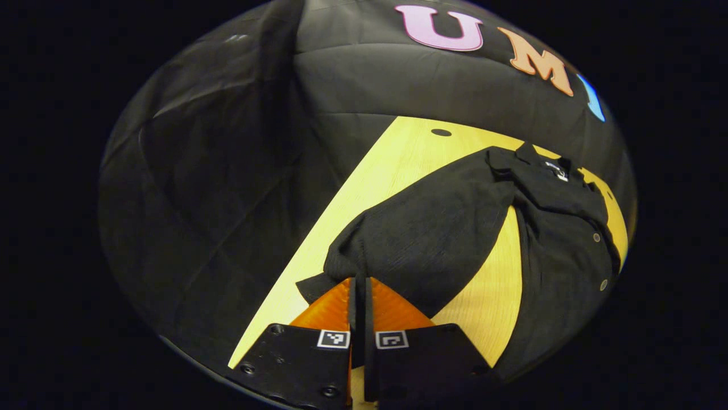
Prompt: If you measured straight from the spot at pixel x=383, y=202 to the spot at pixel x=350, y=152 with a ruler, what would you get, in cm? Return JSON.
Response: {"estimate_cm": 59.8}

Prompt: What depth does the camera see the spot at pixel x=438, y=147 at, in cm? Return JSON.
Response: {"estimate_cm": 33.2}

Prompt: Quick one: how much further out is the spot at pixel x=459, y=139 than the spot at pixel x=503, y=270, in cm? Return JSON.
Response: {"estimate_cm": 24.0}

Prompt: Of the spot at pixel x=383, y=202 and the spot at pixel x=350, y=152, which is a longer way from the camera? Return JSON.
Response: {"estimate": "spot at pixel x=350, y=152"}

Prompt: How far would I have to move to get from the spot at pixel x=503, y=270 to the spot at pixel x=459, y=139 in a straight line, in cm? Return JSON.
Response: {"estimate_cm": 36.5}

